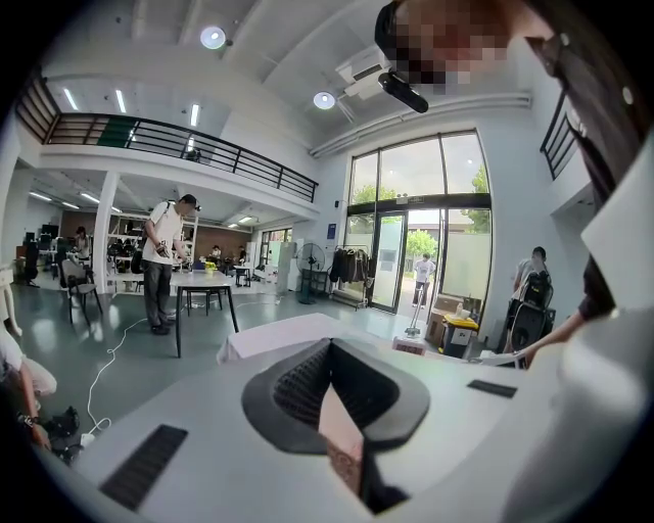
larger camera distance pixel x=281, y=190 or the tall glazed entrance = Pixel x=281, y=190
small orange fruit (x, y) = Small orange fruit not found
